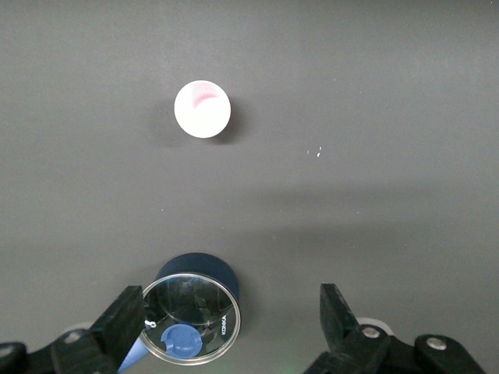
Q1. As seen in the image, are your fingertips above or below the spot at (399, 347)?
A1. The fingertips appear above the spot at (399, 347) in the image.

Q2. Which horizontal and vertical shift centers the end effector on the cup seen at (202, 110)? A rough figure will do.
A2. 70 millimeters left and 162 millimeters up to line up with the cup seen at (202, 110).

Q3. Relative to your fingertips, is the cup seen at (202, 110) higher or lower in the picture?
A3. The cup seen at (202, 110) is higher in the picture.

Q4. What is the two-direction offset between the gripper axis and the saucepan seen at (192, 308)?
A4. The alignment correction needed for the saucepan seen at (192, 308) in the end effector's frame is 90 millimeters left and 164 millimeters down.

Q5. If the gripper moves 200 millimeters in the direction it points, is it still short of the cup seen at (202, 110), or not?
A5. yes

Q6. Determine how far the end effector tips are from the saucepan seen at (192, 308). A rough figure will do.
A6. approx 376 millimeters

